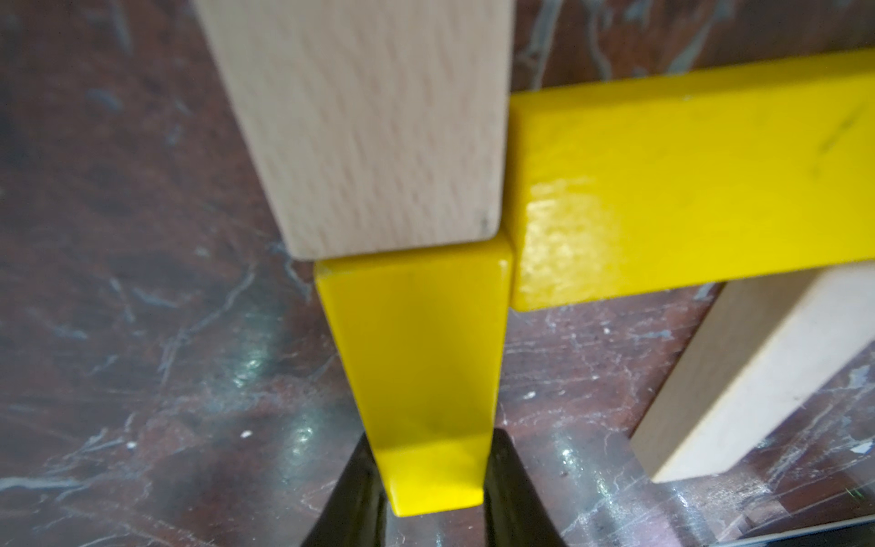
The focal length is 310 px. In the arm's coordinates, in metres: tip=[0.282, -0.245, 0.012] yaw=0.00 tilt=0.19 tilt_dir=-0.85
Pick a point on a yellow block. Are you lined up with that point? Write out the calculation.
Yellow block: pixel (676, 181)
Where the gripper would land: (436, 445)
Offset right in the image ≈ 0.031 m
Offset up in the image ≈ 0.081 m
Image right, in the arm's axes = (cos(yaw), sin(yaw)) = (cos(0.00), sin(0.00)) = (1.000, 0.000)
Image up, in the arm's axes = (-sin(yaw), cos(yaw)) = (0.000, 1.000)
Move = offset right × image right + offset up × image up = 0.031 × (1.000, 0.000) + 0.081 × (0.000, 1.000) = (0.031, 0.081) m
New position = tip + move = (0.282, -0.245) + (0.031, 0.081) = (0.313, -0.164) m
Length of the move = √(0.031² + 0.081²) = 0.087 m
Lined up (within 0.02 m)? 0.087 ≥ 0.02, so no
